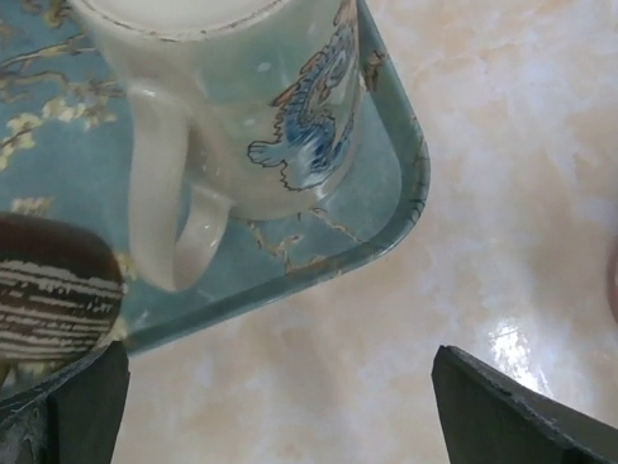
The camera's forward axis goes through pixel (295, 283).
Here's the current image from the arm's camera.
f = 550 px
Hey, could you tell me where the handle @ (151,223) sits relative to the gripper camera? Give me x, y, z in mm, with the axes defined as x right, y down, z forward.
(-48, -20, 182)
